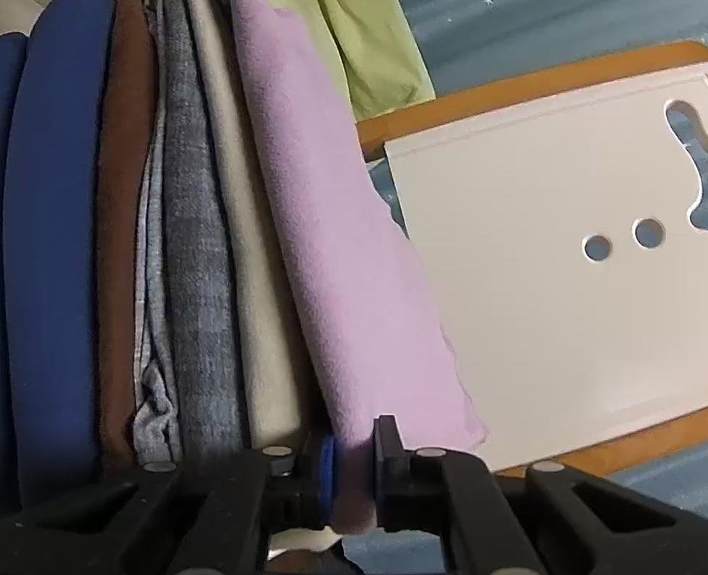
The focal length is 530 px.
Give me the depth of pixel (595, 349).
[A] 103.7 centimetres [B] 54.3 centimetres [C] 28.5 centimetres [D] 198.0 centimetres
B
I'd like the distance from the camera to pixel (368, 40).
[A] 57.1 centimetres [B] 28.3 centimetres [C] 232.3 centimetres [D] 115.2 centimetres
D
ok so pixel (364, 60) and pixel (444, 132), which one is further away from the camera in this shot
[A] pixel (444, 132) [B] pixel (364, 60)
B
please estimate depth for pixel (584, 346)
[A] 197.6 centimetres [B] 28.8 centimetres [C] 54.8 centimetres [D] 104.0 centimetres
C
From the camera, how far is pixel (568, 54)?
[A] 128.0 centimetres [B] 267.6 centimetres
A
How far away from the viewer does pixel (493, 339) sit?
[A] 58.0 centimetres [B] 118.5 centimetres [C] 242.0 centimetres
A
